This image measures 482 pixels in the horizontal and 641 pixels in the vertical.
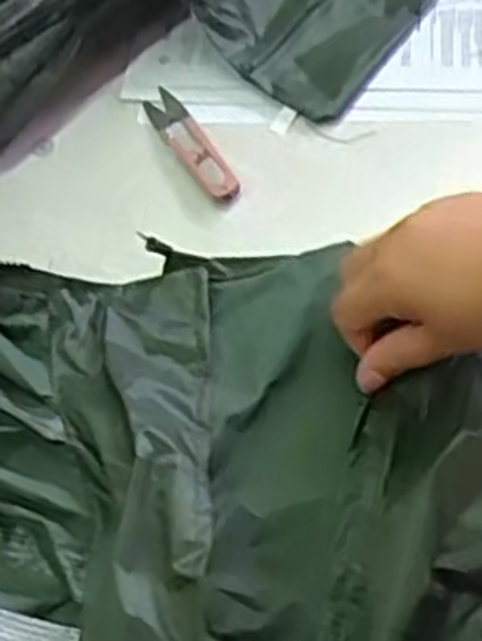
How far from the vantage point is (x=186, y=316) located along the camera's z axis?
50.8 cm

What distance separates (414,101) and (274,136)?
0.090 metres

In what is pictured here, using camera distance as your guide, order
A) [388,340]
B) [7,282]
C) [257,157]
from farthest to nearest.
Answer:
[257,157] → [7,282] → [388,340]

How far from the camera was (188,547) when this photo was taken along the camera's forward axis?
0.411 m

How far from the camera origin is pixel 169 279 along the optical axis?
0.525 meters

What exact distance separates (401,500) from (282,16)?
1.150 ft

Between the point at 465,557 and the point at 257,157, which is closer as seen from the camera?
the point at 465,557

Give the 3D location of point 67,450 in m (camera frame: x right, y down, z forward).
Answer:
(-0.083, 0.063, 0.461)

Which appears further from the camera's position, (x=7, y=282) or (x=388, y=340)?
(x=7, y=282)

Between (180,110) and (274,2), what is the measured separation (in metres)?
0.106

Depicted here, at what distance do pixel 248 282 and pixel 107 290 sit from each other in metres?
0.077

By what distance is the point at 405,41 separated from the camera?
61.1 centimetres

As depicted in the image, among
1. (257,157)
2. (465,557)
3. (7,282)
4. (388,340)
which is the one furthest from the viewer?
(257,157)

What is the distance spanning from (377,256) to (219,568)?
16.4 cm

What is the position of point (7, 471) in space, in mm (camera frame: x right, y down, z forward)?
(-111, 72, 458)

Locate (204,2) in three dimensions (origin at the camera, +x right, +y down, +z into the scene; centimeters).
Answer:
(-2.2, -19.7, 60.6)

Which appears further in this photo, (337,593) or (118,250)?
(118,250)

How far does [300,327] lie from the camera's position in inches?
19.17

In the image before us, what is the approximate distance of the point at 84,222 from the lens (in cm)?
57.3

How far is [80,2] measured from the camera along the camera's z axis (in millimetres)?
583

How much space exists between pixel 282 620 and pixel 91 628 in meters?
0.085

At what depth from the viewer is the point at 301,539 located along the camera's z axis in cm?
44.3

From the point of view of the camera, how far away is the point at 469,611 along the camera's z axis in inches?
15.92
